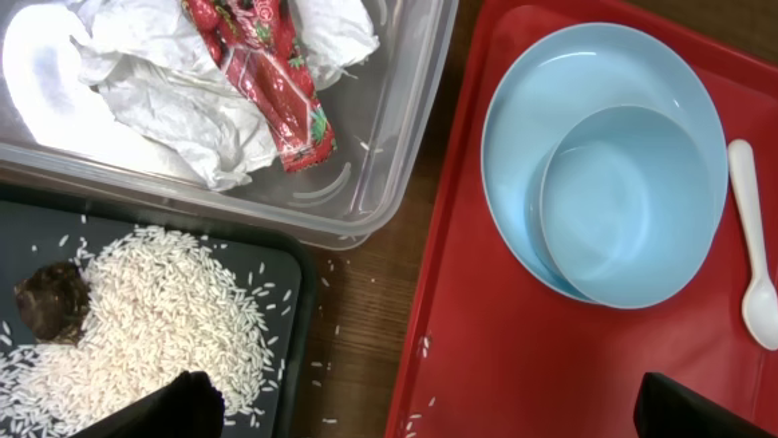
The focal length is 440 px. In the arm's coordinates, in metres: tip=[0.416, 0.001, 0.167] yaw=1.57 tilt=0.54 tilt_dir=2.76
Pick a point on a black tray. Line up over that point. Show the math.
Black tray: pixel (40, 213)
Where the gripper would land: (363, 308)
Offset right in the picture ≈ -0.172 m
Offset up in the picture ≈ 0.053 m
Picture right, in the arm's axes = (cos(yaw), sin(yaw)) = (cos(1.57), sin(1.57)) = (0.001, 1.000)
Picture up, in the arm's axes = (-sin(yaw), cos(yaw)) = (-1.000, 0.001)
Move = offset right × picture right + offset up × picture up = -0.172 × (0.001, 1.000) + 0.053 × (-1.000, 0.001) = (-0.053, -0.172) m
Target = tip + move = (0.416, 0.001) + (-0.053, -0.172) = (0.363, -0.171) m
Length of the move = √((-0.053)² + (-0.172)²) = 0.180 m
Lined up already (within 0.02 m)? 0.180 ≥ 0.02, so no
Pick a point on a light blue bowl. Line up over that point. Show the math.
Light blue bowl: pixel (623, 214)
Where the gripper would land: (363, 308)
Offset right in the picture ≈ 0.179 m
Offset up in the picture ≈ 0.064 m
Picture right, in the arm's axes = (cos(yaw), sin(yaw)) = (cos(1.57), sin(1.57)) = (0.001, 1.000)
Picture up, in the arm's axes = (-sin(yaw), cos(yaw)) = (-1.000, 0.001)
Move = offset right × picture right + offset up × picture up = 0.179 × (0.001, 1.000) + 0.064 × (-1.000, 0.001) = (-0.064, 0.179) m
Target = tip + move = (0.416, 0.001) + (-0.064, 0.179) = (0.352, 0.180) m
Length of the move = √((-0.064)² + 0.179²) = 0.190 m
Lined up already (within 0.02 m)? 0.190 ≥ 0.02, so no
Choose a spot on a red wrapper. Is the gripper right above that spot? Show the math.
Red wrapper: pixel (251, 40)
Where the gripper would land: (363, 308)
Offset right in the picture ≈ -0.065 m
Offset up in the picture ≈ 0.146 m
Picture right, in the arm's axes = (cos(yaw), sin(yaw)) = (cos(1.57), sin(1.57)) = (0.001, 1.000)
Picture up, in the arm's axes = (-sin(yaw), cos(yaw)) = (-1.000, 0.001)
Move = offset right × picture right + offset up × picture up = -0.065 × (0.001, 1.000) + 0.146 × (-1.000, 0.001) = (-0.146, -0.065) m
Target = tip + move = (0.416, 0.001) + (-0.146, -0.065) = (0.270, -0.064) m
Length of the move = √((-0.146)² + (-0.065)²) = 0.160 m
Lined up (within 0.02 m)? 0.160 ≥ 0.02, so no
